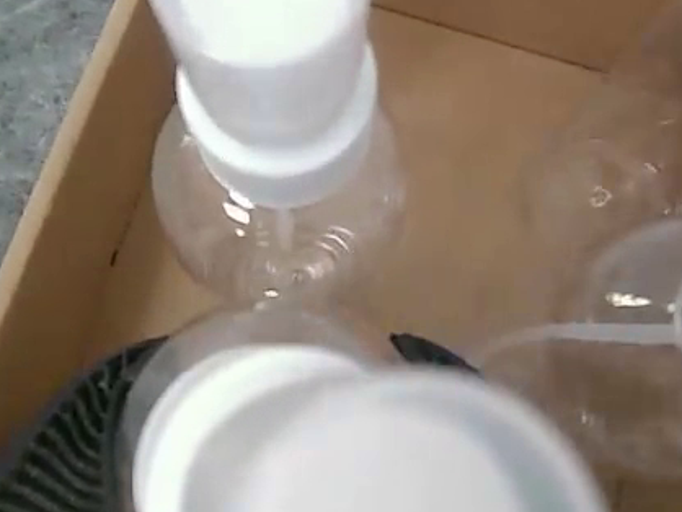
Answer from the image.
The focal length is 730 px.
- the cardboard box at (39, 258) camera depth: 6.4 in
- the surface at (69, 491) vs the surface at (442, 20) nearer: the surface at (69, 491)
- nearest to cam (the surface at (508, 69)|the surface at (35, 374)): the surface at (35, 374)
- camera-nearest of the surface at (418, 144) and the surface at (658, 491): the surface at (658, 491)
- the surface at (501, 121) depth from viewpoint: 8.7 in
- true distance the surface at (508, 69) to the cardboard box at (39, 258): 5.7 in
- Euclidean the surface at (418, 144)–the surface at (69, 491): 5.9 in
